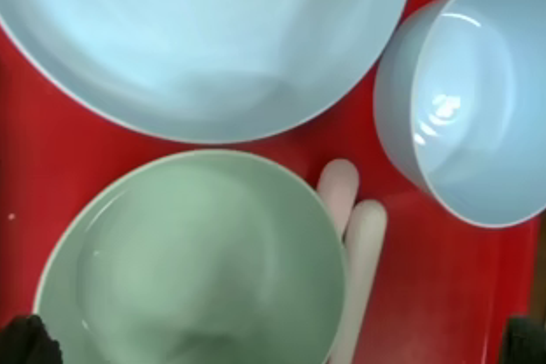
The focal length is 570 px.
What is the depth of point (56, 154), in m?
0.225
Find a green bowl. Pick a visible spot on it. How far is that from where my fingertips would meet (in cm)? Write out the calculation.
Where the fingertips would meet: at (273, 346), depth ≈ 9.5 cm
Green bowl: at (193, 286), depth ≈ 25.5 cm
Ahead = object depth − fingertip depth = 25.5 − 9.5 = 16.0 cm
Right of the fingertips ≈ -3.7 cm
Down from the fingertips ≈ 2.9 cm
Straight-line distance = √(ahead² + right² + down²) = √(16.0² + (-3.7)² + 2.9²) = 16.7 cm
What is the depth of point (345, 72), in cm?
26.0
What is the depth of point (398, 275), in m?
0.305
